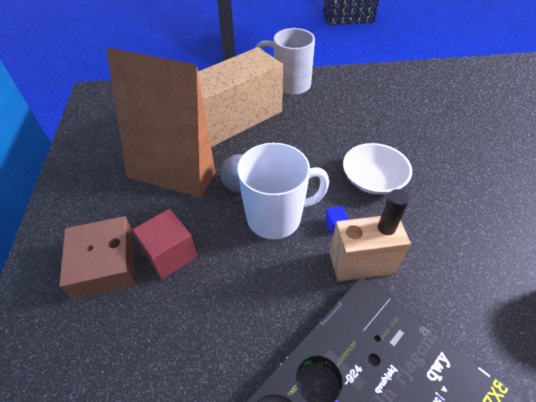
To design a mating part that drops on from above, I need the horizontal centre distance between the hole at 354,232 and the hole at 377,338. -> 99 mm
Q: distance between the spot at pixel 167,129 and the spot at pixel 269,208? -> 171 mm
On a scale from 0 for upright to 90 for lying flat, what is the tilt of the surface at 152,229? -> 90 degrees
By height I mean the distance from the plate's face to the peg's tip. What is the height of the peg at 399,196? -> 52 mm
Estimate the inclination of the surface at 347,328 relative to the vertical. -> 90 degrees
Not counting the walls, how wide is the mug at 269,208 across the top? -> 78 mm
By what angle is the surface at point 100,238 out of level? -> 0 degrees
